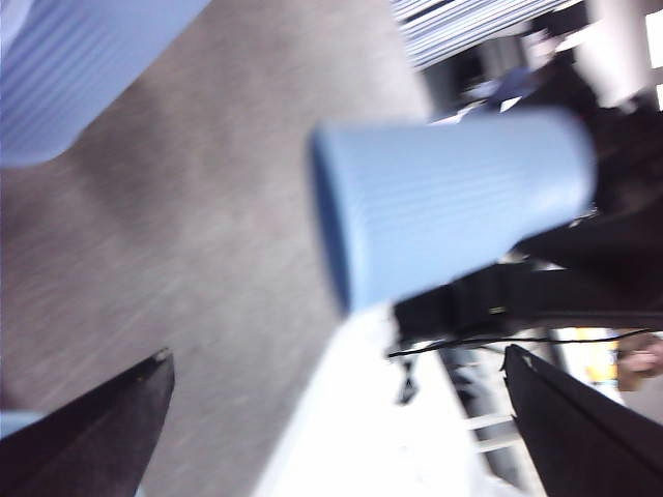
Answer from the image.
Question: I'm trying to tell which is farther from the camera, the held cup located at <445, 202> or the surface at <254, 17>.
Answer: surface at <254, 17>

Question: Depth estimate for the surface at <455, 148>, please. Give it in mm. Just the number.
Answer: 144

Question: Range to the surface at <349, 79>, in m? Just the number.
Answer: 0.580

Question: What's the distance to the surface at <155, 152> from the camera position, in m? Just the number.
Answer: 0.293

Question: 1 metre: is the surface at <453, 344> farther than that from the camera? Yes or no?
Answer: no

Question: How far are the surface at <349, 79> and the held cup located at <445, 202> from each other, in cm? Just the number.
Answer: 48.3

